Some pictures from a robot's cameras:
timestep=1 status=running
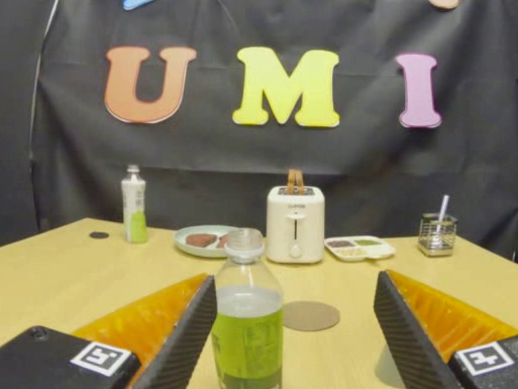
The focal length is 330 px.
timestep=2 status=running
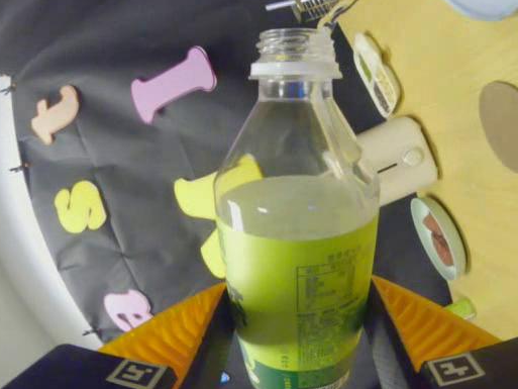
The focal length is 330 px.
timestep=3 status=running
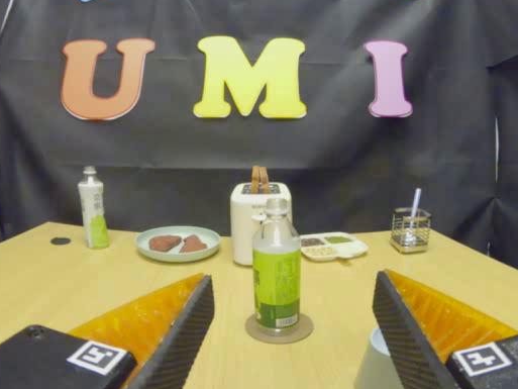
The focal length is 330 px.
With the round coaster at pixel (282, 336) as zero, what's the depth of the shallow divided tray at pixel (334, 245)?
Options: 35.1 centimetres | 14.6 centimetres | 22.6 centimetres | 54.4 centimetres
35.1 centimetres
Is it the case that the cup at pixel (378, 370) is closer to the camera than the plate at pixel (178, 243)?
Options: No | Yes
Yes
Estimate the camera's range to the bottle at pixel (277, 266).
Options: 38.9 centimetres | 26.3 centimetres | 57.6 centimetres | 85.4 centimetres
38.9 centimetres
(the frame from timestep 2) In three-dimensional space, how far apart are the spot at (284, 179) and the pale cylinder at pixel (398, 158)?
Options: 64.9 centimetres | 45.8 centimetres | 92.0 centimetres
45.8 centimetres
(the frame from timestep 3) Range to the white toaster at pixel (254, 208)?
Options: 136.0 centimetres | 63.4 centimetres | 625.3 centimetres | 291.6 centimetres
63.4 centimetres
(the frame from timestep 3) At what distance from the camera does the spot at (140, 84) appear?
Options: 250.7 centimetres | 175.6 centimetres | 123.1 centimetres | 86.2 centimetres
86.2 centimetres
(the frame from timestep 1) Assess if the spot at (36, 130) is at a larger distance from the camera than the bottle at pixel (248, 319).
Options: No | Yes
Yes
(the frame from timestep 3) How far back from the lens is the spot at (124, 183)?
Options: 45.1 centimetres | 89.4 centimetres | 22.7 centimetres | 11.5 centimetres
89.4 centimetres
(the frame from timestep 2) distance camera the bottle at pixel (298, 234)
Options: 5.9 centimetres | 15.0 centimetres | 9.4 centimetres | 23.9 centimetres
9.4 centimetres
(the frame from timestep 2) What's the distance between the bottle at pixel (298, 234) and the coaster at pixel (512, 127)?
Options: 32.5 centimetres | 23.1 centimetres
32.5 centimetres
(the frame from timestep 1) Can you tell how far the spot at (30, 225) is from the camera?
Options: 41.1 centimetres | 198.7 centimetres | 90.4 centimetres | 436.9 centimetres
90.4 centimetres
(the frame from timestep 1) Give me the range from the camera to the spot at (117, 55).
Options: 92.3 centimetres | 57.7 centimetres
92.3 centimetres
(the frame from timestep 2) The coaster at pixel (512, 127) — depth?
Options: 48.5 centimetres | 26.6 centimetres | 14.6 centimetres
26.6 centimetres
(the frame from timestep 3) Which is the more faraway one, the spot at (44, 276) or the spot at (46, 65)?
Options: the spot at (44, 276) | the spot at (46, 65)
the spot at (46, 65)
